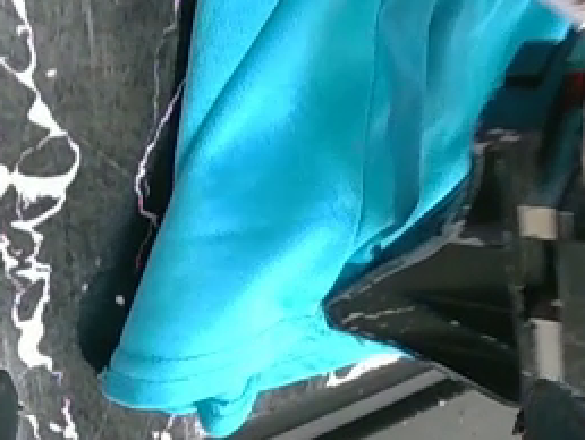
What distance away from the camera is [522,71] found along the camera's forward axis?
23.1 centimetres

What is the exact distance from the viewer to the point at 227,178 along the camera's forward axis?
0.266 metres

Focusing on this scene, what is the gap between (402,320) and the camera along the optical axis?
0.290 m

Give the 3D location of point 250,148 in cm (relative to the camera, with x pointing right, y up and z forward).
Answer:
(-1.3, 2.1, 26.6)

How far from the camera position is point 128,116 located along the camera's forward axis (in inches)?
10.02

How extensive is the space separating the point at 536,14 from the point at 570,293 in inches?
4.83

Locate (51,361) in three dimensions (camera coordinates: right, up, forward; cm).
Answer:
(-7.8, -4.6, 28.3)

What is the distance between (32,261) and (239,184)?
65 millimetres

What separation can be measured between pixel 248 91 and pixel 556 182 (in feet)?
0.304

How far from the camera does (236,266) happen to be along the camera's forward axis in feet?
0.907

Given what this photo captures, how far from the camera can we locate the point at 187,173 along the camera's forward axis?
0.261 metres

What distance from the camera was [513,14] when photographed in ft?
0.983

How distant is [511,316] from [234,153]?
0.315ft

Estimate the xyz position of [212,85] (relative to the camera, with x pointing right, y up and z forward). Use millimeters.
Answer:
(-23, 38, 251)

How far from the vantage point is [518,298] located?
236 millimetres

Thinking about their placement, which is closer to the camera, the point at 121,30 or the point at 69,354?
the point at 121,30

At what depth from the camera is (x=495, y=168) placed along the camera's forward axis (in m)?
0.222

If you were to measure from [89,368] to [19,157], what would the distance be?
8.6cm

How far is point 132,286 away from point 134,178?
0.133 feet
